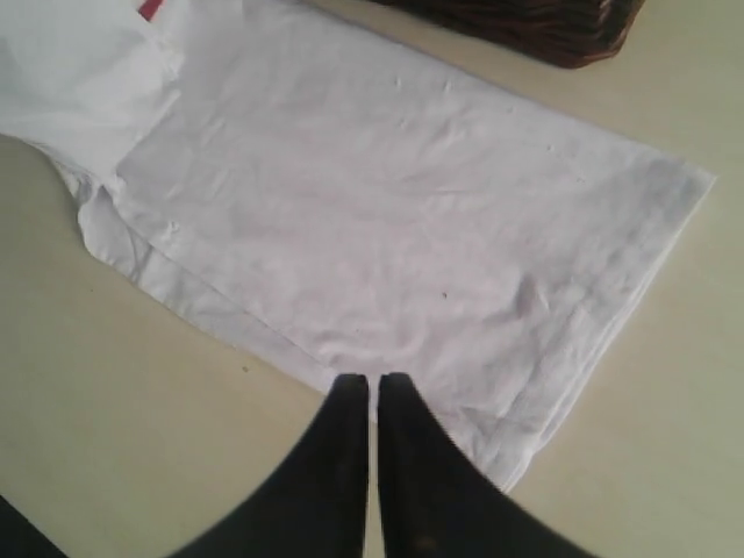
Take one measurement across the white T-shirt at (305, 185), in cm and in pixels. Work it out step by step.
Actual span ~ 23.5 cm
Edges: (224, 339), (384, 39)
Span in pixels = sqrt((384 - 224)**2 + (339 - 39)**2) = 340 px
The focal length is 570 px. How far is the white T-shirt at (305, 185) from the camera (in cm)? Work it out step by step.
Distance = focal length * actual span / span in pixels = 570 * 23.5 / 340 = 39.4 cm
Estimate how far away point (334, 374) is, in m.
0.375
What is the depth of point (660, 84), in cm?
34.2
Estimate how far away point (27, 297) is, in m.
0.459
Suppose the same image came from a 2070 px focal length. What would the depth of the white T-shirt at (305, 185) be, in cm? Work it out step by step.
Distance = focal length * actual span / span in pixels = 2070 * 23.5 / 340 = 143.1 cm
